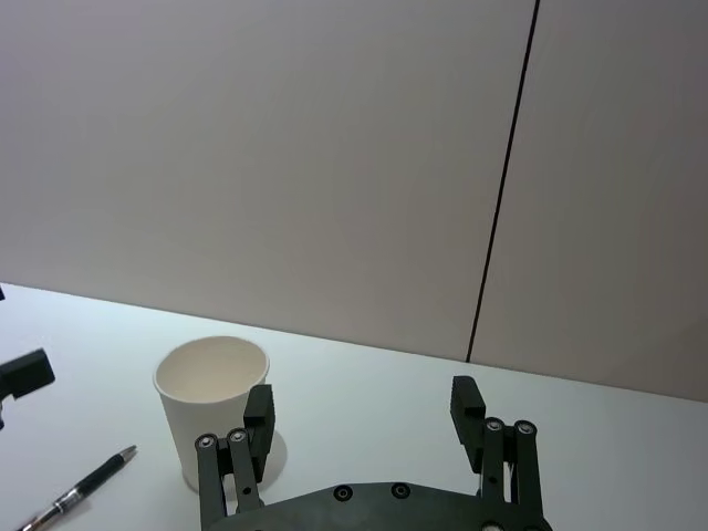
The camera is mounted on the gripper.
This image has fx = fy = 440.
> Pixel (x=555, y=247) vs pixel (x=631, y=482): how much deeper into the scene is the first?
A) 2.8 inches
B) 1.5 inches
A
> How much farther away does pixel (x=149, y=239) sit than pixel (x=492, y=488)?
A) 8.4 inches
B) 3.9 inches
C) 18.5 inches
C
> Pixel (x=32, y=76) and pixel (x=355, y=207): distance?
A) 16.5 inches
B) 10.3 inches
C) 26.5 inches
A
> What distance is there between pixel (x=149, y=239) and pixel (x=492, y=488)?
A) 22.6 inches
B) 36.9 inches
A
